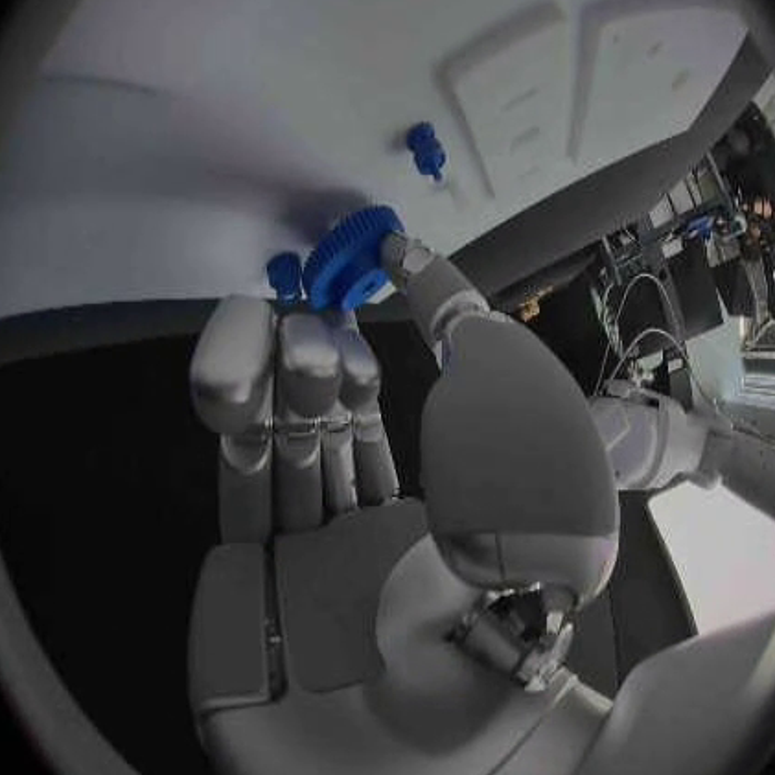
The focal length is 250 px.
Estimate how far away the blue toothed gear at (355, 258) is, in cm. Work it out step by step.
True size ≈ 5.4 cm
Opposite edges: (311, 303), (397, 217)
Apparent size = √((397 − 311)² + (303 − 217)²) = 122 px
Distance from the camera = focal length × true size / apparent size = 250 × 5.4 / 122 = 11.1 cm
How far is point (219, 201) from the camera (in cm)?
8.0
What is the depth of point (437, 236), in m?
0.20
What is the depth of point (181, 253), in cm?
9.0
